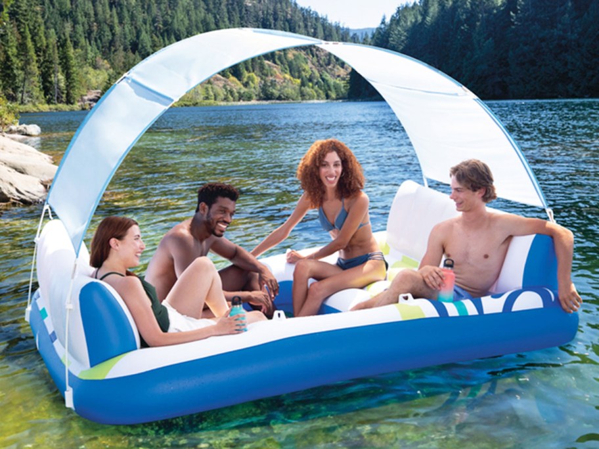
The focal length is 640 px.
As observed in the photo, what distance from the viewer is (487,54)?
57875 mm

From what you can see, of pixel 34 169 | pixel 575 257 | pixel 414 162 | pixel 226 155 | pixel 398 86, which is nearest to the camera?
pixel 398 86

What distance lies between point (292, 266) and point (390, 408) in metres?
1.86

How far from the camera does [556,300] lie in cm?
426

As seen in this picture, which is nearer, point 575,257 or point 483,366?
point 483,366

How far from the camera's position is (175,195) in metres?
12.5

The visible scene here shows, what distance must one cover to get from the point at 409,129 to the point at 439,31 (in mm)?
69415

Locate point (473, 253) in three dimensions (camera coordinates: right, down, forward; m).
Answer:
(1.21, 0.20, 4.42)

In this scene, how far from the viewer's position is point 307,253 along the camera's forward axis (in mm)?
5586

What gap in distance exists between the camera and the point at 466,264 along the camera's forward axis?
444cm

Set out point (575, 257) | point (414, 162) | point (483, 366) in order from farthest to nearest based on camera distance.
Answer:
point (414, 162), point (575, 257), point (483, 366)

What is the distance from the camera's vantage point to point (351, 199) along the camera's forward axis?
4.70 meters

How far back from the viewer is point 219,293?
4.09 m

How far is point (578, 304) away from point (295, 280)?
1946 mm

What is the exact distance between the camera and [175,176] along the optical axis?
1562 centimetres

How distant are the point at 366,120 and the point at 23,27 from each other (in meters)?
42.6

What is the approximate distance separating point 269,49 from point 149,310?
1.83m

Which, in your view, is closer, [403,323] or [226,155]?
[403,323]

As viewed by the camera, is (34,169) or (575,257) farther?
(34,169)

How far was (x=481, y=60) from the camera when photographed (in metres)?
58.5

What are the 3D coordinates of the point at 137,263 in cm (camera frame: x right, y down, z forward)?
(-94, 23, 369)

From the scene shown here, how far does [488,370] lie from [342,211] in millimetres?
1496

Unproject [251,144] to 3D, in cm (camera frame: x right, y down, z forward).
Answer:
(-189, -320, 2534)
